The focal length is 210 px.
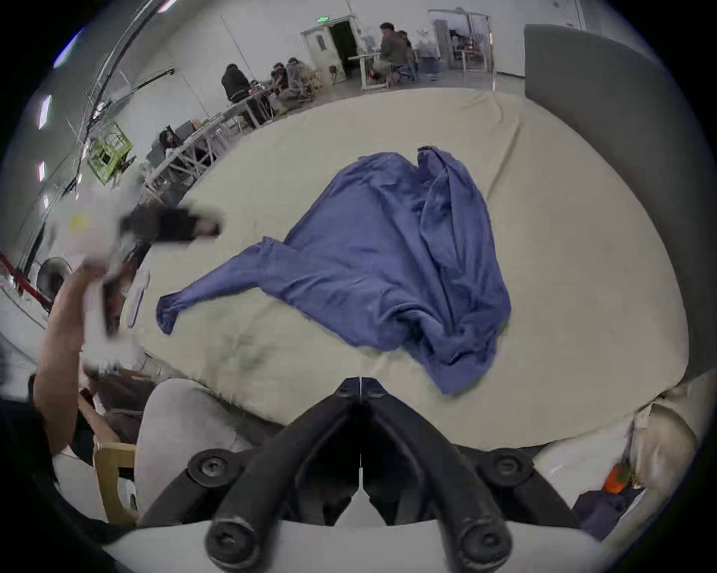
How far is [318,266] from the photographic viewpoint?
33.3 cm

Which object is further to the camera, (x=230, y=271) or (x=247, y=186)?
(x=247, y=186)

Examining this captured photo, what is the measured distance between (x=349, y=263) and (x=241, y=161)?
88.4 cm

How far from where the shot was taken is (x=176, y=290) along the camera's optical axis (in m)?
0.445

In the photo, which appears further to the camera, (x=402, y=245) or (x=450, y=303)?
(x=402, y=245)

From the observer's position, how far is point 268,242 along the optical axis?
1.294ft

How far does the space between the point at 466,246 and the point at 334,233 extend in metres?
0.216

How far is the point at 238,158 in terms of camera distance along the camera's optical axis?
828 millimetres

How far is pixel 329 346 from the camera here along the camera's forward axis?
27.3cm

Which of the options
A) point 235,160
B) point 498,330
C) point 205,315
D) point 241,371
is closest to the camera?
point 498,330

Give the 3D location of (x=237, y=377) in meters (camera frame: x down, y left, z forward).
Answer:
(0.144, 0.191, 0.281)

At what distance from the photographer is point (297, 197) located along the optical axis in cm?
45.4

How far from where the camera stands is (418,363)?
0.772ft

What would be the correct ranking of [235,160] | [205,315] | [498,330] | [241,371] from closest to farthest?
1. [498,330]
2. [241,371]
3. [205,315]
4. [235,160]

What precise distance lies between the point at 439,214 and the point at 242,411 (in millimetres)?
433

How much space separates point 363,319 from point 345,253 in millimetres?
118

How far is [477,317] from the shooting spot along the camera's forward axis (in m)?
0.232

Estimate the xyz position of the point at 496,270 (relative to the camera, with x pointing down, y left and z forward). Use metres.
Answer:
(-0.022, -0.187, 0.249)

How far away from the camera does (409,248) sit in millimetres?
302

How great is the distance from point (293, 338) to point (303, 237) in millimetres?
187

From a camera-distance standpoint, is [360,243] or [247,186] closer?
[360,243]

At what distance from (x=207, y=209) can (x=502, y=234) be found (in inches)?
34.64

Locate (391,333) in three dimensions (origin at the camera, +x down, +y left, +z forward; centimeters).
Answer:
(5.7, -4.0, 25.4)
